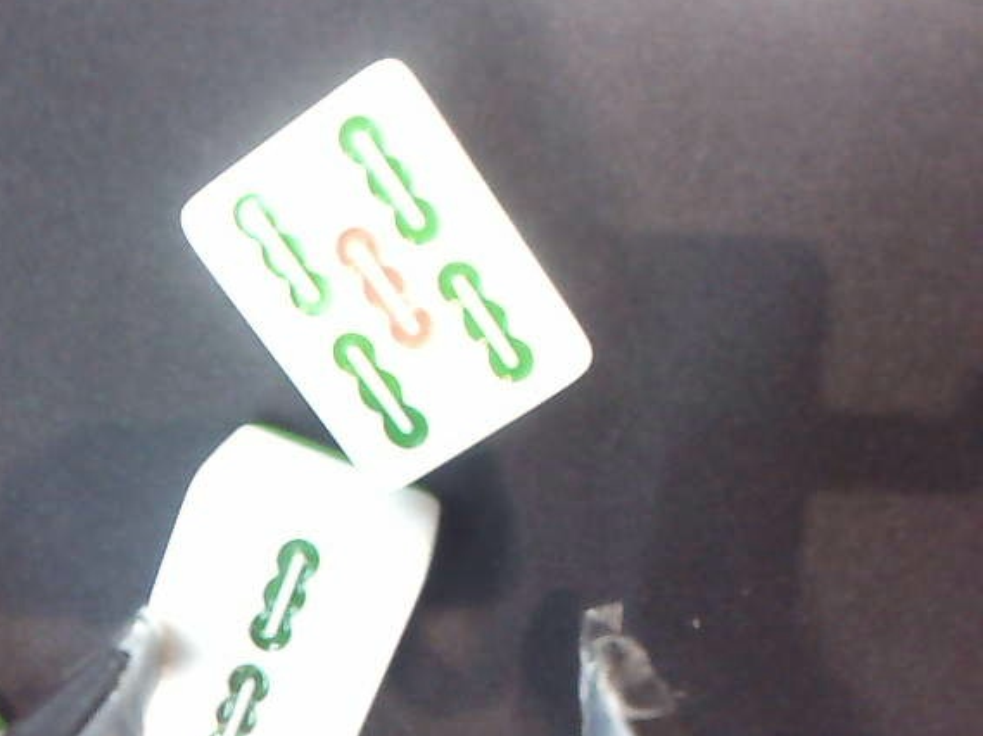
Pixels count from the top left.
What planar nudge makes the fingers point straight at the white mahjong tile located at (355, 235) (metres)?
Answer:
left 0.002 metres; up 0.044 metres
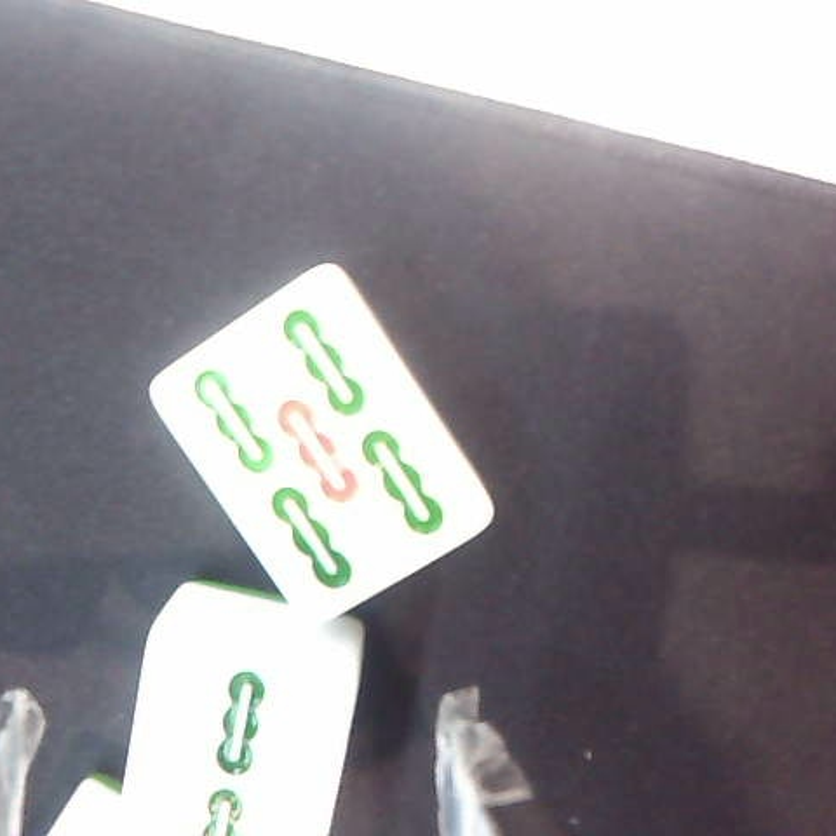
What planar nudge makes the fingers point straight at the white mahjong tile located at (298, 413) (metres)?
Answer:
right 0.008 metres; up 0.025 metres
